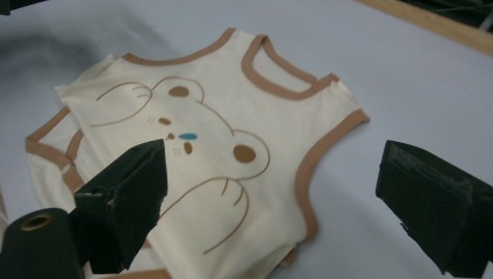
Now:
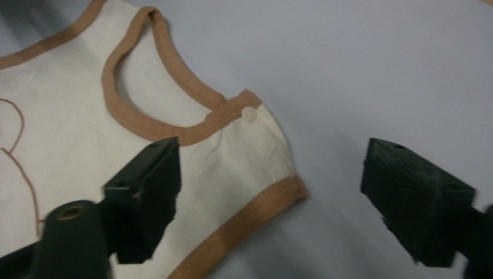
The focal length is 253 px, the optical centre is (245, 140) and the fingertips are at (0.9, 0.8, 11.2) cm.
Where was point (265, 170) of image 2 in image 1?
[346, 108]
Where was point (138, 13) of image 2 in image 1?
[256, 37]
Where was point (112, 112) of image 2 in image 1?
[254, 84]
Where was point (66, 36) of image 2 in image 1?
[213, 49]
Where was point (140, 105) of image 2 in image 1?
[269, 81]
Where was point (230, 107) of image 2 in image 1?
[322, 82]
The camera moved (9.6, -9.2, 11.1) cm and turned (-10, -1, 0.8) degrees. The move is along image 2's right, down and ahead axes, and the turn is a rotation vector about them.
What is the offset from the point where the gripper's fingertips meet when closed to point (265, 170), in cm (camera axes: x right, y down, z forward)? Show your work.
Same point in image 1: (346, 108)
Lens distortion: small
With the camera's turn undone = (346, 108) rotated by (10, 1, -0.8) degrees = (354, 60)
Shift in y = 60 - 170 = -110 px
Pixels from centre = 60 - 140 = -80 px
Depth = (focal length * move down - pixels from centre * move ahead) / shift = (253 * (-9.2) - (-80) * 11.1) / (-110) = (-2327.6 - (-888)) / (-110) = -1439.6 / (-110) = 13.1 cm
Right of the camera = (x - centre x) * depth / focal length = (265 - 245) * 13.1 / 253 = 1.0 cm
Down from the camera = (y - centre y) * depth / focal length = (170 - 140) * 13.1 / 253 = 1.6 cm
From the fingertips = (right, down, depth) - fingertips = (1.0, 1.6, 13.1) - (0.9, 0.8, 11.2) = (0.1, 0.8, 1.9) cm
If I closed now, would that point be between the fingertips? no
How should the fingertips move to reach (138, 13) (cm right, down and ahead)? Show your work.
Same point in image 1: (256, 37)
Lens distortion: small
With the camera's turn undone = (256, 37) rotated by (10, 1, -0.8) degrees = (260, -19)
Shift in x = 260 - 138 = 122 px
Pixels from centre = 260 - 245 = 15 px
Depth = (focal length * move right - pixels from centre * move ahead) / shift = (253 * 9.6 - 15 * 11.1) / 122 = (2428.8 - 166.5) / 122 = 2262.3 / 122 = 18.5 cm
Right of the camera = (x - centre x) * depth / focal length = (138 - 245) * 18.5 / 253 = -7.8 cm
Down from the camera = (y - centre y) * depth / focal length = (13 - 140) * 18.5 / 253 = -9.3 cm
From the fingertips = (right, down, depth) - fingertips = (-7.8, -9.3, 18.5) - (0.9, 0.8, 11.2) = (-8.7, -10.1, 7.3) cm
If I closed now, would that point be between the fingertips? no
